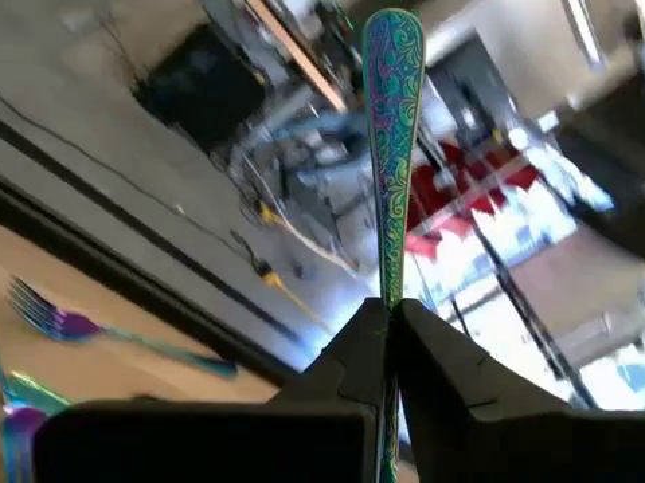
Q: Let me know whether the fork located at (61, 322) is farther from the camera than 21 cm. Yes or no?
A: yes
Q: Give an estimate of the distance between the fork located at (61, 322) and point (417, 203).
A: approx. 364 cm
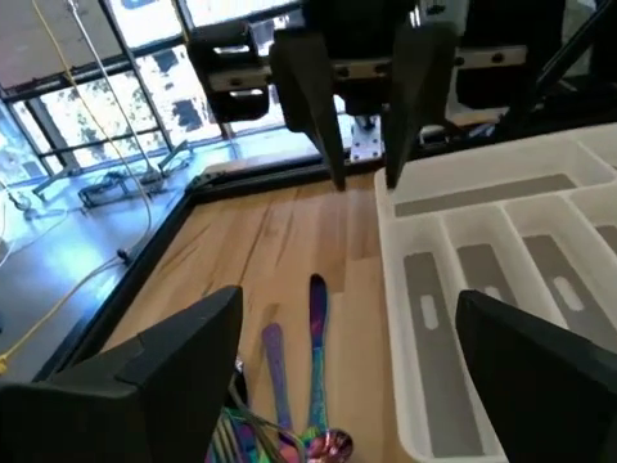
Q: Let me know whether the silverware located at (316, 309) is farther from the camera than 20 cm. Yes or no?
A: yes
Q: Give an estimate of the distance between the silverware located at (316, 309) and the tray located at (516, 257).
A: approx. 20 cm
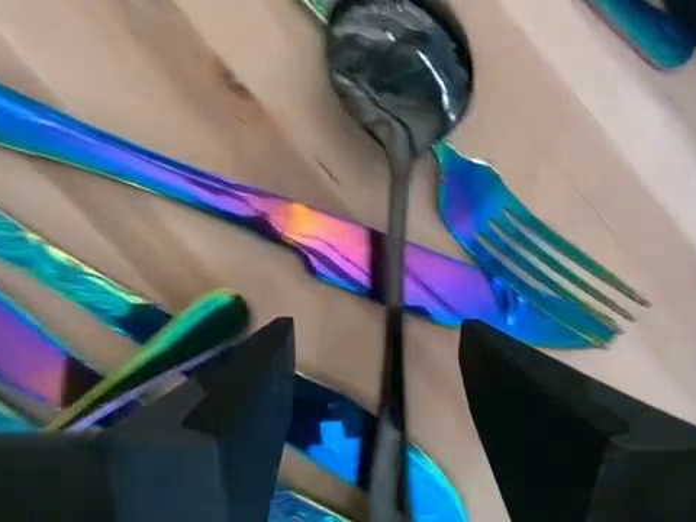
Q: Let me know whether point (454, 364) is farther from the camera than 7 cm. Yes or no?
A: yes
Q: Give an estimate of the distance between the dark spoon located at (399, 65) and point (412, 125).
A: approx. 2 cm
